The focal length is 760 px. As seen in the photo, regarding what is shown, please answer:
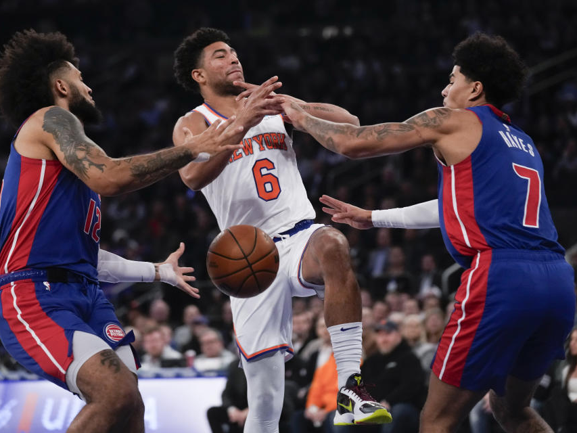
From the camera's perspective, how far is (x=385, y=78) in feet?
58.7

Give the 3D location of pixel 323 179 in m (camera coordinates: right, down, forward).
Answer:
(0.71, -0.75, 15.45)

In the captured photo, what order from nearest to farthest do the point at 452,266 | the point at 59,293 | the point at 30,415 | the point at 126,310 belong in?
the point at 59,293 → the point at 30,415 → the point at 452,266 → the point at 126,310

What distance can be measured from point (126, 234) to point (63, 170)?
40.2 ft

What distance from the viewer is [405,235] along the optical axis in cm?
1280

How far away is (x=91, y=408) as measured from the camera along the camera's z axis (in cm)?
381

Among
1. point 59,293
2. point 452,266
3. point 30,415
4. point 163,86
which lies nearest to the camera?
point 59,293

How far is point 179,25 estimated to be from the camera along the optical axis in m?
23.4

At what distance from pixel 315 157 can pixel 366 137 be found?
12.0 m

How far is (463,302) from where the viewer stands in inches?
167

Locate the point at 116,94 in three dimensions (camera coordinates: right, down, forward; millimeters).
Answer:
(-4978, -3538, 21913)

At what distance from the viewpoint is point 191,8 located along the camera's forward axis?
23543 mm

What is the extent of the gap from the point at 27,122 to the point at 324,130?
178cm

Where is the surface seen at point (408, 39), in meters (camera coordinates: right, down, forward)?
(2.97, -4.36, 18.78)

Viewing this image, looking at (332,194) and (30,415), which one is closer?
(30,415)

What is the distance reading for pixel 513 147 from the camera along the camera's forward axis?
4356 mm

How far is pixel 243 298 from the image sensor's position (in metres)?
5.00

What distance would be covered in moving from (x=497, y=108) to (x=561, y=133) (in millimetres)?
10322

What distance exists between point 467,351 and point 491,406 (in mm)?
875

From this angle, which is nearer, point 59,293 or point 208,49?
point 59,293

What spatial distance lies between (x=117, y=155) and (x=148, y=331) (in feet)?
33.7

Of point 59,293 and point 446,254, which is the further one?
point 446,254

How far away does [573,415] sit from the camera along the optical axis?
25.3 ft
